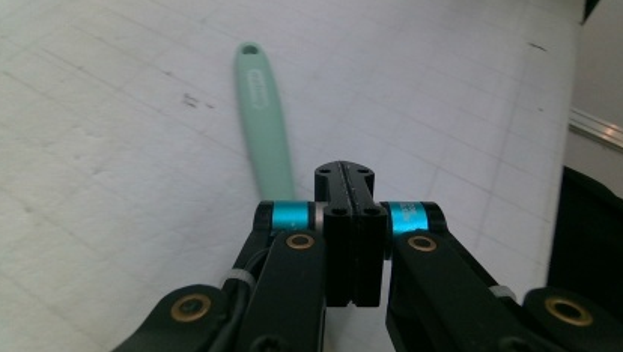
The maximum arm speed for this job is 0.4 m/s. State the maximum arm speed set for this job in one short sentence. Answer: The maximum arm speed is 0.4 m/s.
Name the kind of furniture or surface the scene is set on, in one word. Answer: Table
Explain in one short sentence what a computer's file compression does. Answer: File compression reduces the amount of storage space a file takes up.
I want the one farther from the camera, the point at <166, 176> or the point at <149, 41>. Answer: Probably the point at <149, 41>.
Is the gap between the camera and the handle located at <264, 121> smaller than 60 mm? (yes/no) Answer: no
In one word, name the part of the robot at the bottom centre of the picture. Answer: Gripper
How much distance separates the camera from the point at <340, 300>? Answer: The camera is 79 mm from the point at <340, 300>.
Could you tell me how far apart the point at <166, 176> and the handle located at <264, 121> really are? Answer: Around 46 mm.
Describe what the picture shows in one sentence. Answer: A black robot gripper with blue metallic parts is in front of a mint-green handle lying on a white surface with faint lines.
